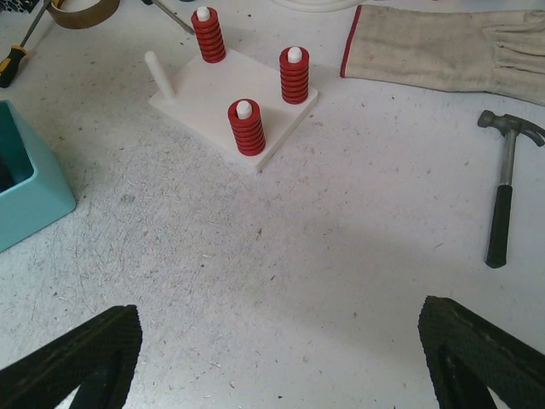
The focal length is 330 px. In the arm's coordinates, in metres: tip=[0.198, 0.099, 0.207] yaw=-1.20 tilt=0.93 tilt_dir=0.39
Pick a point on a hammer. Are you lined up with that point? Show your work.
Hammer: pixel (512, 125)
Spot straight below the gripper: (282, 350)
Error right in the picture ~ 0.239 m
Error up in the picture ~ 0.209 m
Picture right, in the arm's axes = (cos(yaw), sin(yaw)) = (cos(-1.20), sin(-1.20)) = (0.362, -0.932)
Picture up, in the arm's axes = (-sin(yaw), cos(yaw)) = (0.932, 0.362)
Move = error right * picture right + error up * picture up = 0.239 * (0.362, -0.932) + 0.209 * (0.932, 0.362) = (0.281, -0.147) m
Target = tip + move = (0.198, 0.099) + (0.281, -0.147) = (0.479, -0.048) m
Length of the move = sqrt(0.281**2 + (-0.147)**2) = 0.317 m
Lined up (within 0.02 m)? 0.317 >= 0.02, so no
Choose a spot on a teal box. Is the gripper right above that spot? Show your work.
Teal box: pixel (38, 199)
Spot straight below the gripper: (282, 350)
Error right in the picture ~ -0.217 m
Error up in the picture ~ 0.121 m
Picture right, in the arm's axes = (cos(yaw), sin(yaw)) = (cos(-1.20), sin(-1.20)) = (0.362, -0.932)
Picture up, in the arm's axes = (-sin(yaw), cos(yaw)) = (0.932, 0.362)
Move = error right * picture right + error up * picture up = -0.217 * (0.362, -0.932) + 0.121 * (0.932, 0.362) = (0.034, 0.246) m
Target = tip + move = (0.198, 0.099) + (0.034, 0.246) = (0.232, 0.345) m
Length of the move = sqrt(0.034**2 + 0.246**2) = 0.248 m
Lined up (within 0.02 m)? 0.248 >= 0.02, so no
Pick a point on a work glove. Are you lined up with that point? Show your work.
Work glove: pixel (490, 51)
Spot straight below the gripper: (282, 350)
Error right in the picture ~ 0.238 m
Error up in the picture ~ 0.302 m
Picture right, in the arm's axes = (cos(yaw), sin(yaw)) = (cos(-1.20), sin(-1.20)) = (0.362, -0.932)
Picture up, in the arm's axes = (-sin(yaw), cos(yaw)) = (0.932, 0.362)
Move = error right * picture right + error up * picture up = 0.238 * (0.362, -0.932) + 0.302 * (0.932, 0.362) = (0.368, -0.112) m
Target = tip + move = (0.198, 0.099) + (0.368, -0.112) = (0.566, -0.013) m
Length of the move = sqrt(0.368**2 + (-0.112)**2) = 0.385 m
Lined up (within 0.02 m)? 0.385 >= 0.02, so no
